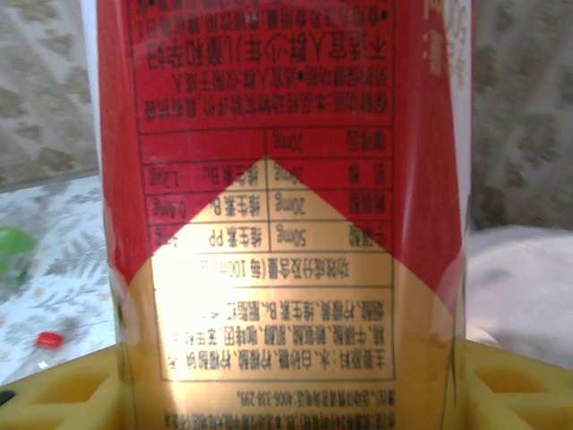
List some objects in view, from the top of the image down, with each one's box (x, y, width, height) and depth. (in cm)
green plastic object: [0, 227, 37, 57]; 54.0 cm
white round object: [466, 232, 107, 137]; 23.6 cm
red bottle cap: [36, 331, 28, 18]; 45.0 cm

